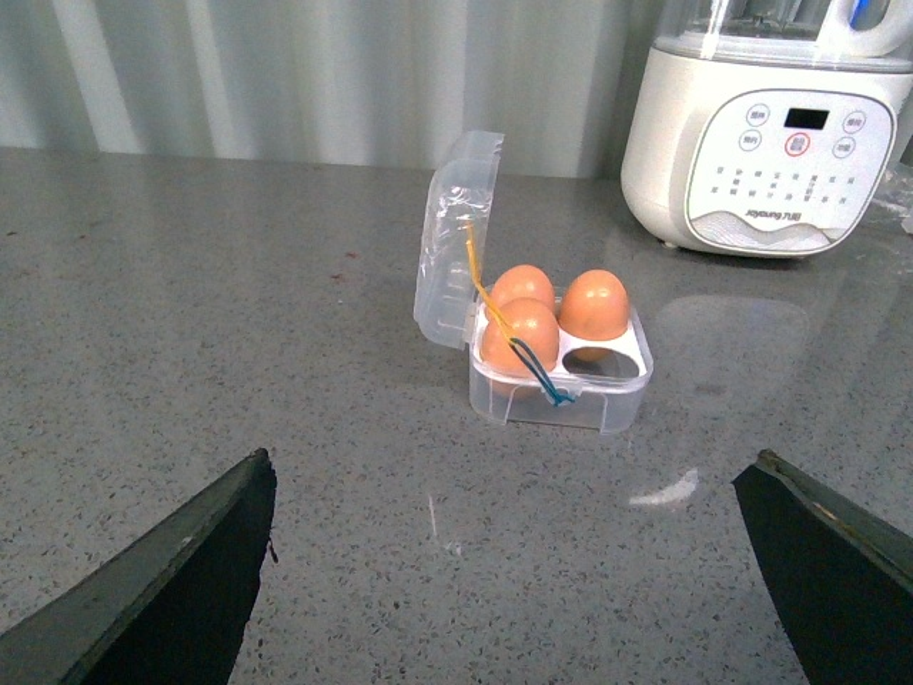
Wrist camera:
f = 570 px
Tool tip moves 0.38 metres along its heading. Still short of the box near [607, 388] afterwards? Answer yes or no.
no
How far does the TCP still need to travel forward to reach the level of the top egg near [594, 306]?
~220 millimetres
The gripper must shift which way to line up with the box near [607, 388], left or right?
right
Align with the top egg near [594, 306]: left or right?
right
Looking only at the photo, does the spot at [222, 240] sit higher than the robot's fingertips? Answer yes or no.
yes
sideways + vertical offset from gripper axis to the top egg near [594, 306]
right 72 millimetres, then down 72 millimetres
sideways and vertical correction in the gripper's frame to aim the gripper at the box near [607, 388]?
right 69 millimetres, then down 94 millimetres
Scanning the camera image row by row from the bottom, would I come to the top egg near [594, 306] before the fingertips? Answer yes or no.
no
